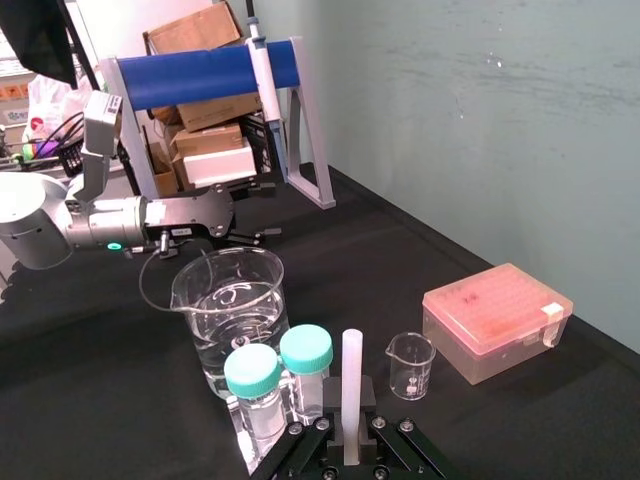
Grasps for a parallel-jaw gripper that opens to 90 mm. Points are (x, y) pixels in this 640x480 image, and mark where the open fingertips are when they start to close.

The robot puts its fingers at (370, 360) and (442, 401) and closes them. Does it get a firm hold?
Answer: Yes

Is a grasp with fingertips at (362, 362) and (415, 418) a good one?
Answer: No

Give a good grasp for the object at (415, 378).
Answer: [[374, 367], [445, 376]]

